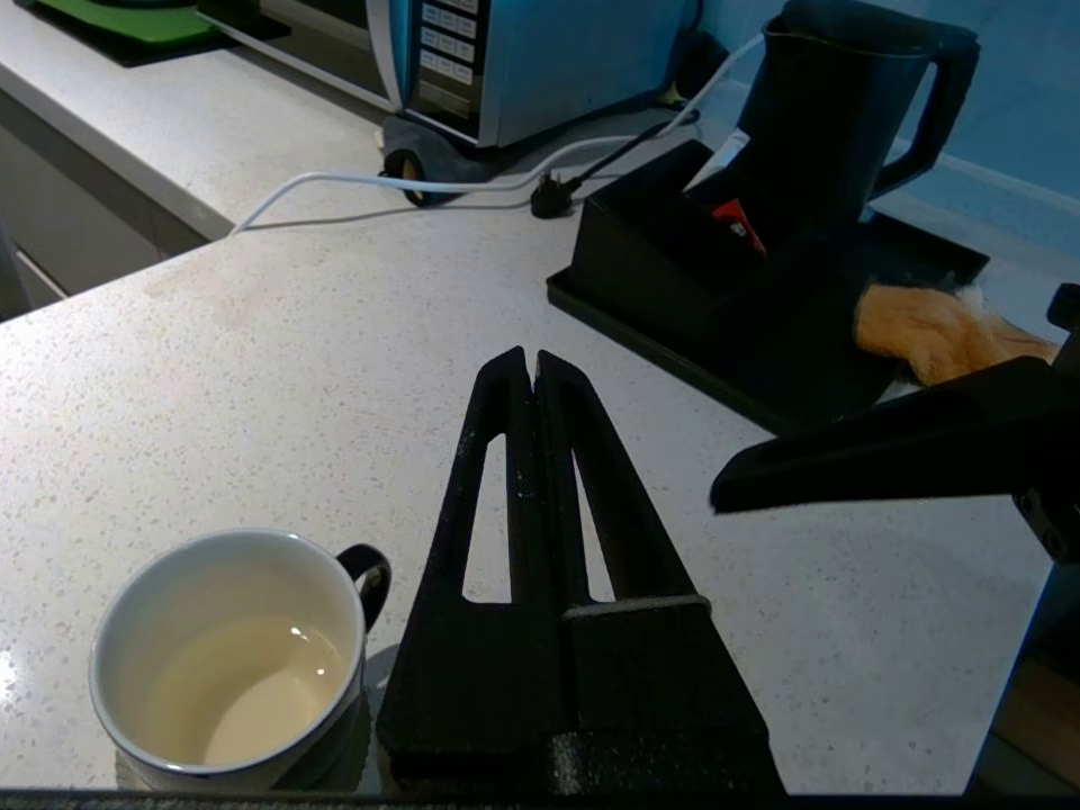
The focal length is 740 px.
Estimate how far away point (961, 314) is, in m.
0.55
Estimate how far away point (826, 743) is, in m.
0.34
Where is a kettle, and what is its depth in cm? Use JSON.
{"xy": [826, 102], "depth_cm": 55.9}
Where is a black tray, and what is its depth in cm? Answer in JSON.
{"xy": [758, 372], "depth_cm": 52.8}
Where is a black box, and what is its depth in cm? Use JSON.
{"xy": [657, 249], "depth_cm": 49.4}
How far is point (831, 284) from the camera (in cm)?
62.3
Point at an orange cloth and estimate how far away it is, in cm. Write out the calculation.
Pixel: (927, 333)
Endpoints: (854, 332), (1050, 341)
Apparent span = √((1050 - 854)² + (341 - 332)²) = 196 px
Actual span ≈ 14.9 cm
Distance from the camera = focal length × actual span / apparent span = 740 × 14.9 / 196 = 56.3 cm
